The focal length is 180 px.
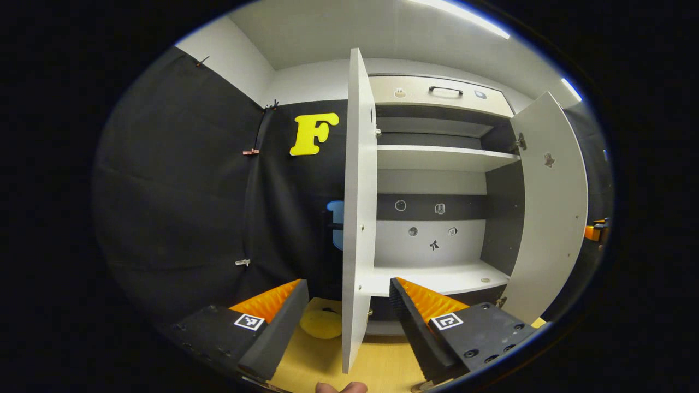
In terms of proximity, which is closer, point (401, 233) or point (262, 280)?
point (401, 233)

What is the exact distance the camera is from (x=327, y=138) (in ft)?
3.17

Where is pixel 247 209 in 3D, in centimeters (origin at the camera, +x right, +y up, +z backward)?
(-58.6, -7.0, -89.3)

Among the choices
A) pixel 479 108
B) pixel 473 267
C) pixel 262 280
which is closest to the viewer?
pixel 479 108

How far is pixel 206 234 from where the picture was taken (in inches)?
23.00

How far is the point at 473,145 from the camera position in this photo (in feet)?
1.98

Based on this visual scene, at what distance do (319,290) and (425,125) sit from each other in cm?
111.3

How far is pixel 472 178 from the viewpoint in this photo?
2.007 ft

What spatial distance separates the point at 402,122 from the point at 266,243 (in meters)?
1.00

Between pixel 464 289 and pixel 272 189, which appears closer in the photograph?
pixel 464 289

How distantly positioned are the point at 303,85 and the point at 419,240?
151.9 centimetres

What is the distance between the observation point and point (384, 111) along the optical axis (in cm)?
50.0

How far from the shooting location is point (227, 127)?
27.57 inches

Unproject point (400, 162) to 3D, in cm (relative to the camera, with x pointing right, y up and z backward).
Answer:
(18.5, 14.5, -59.3)

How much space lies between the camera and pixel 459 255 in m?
0.61

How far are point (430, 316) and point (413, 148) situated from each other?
0.47m

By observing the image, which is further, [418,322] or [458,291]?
[458,291]

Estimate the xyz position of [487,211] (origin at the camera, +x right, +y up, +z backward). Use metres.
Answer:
(0.595, -0.062, -0.573)

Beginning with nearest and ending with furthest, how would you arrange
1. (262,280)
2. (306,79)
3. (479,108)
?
1. (479,108)
2. (262,280)
3. (306,79)

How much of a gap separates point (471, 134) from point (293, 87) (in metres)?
1.39

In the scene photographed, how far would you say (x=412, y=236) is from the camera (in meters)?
0.66

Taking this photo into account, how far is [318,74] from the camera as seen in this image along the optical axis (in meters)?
1.16

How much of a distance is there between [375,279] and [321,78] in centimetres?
161.0
